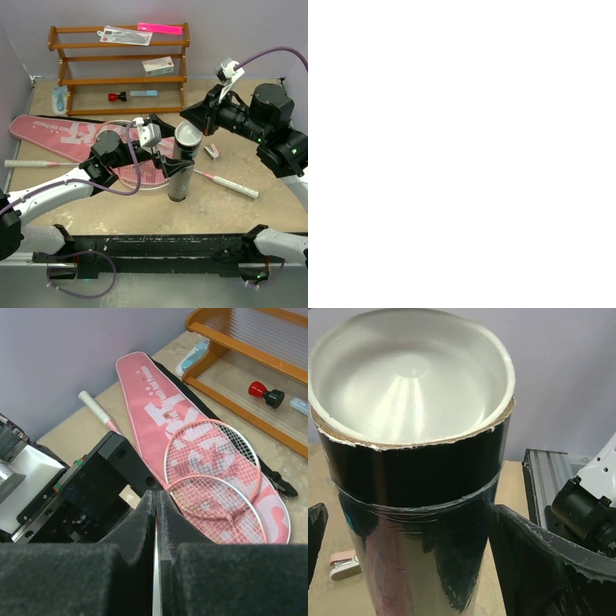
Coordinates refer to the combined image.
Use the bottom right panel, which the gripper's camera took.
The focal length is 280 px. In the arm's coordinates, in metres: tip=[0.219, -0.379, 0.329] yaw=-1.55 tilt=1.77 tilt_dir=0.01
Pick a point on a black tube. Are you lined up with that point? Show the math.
Black tube: pixel (414, 494)
Spot straight below the gripper: (412, 511)
Error right in the image ≈ 0.007 m
Error up in the image ≈ -0.045 m (measured parallel to the ground, though from here the point appears above the landing spot)
Image right, in the arm's axes = (cos(yaw), sin(yaw)) = (cos(-1.55), sin(-1.55)) = (0.021, -1.000)
Image up, in the arm's axes = (-sin(yaw), cos(yaw)) = (1.000, 0.021)
Move = error right × image right + error up × image up = 0.007 × (0.021, -1.000) + (-0.045) × (1.000, 0.021) = (-0.045, -0.008) m
New position = tip + move = (0.219, -0.379) + (-0.045, -0.008) = (0.174, -0.387) m
Length of the move = √((-0.045)² + (-0.008)²) = 0.046 m
Lined up (within 0.02 m)? 0.046 ≥ 0.02, so no
